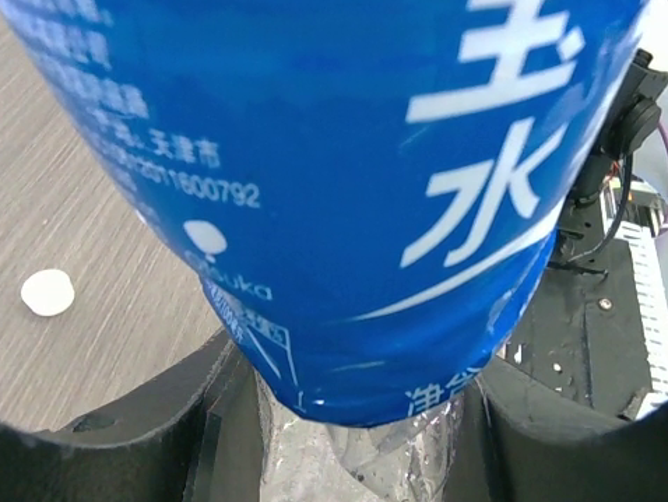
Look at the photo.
Looking through the camera, the point at 214,353 is about 0.108 m away.
Looking through the camera, the point at 55,60 is about 0.048 m away.
Looking through the camera, the point at 503,409 is about 0.078 m away.
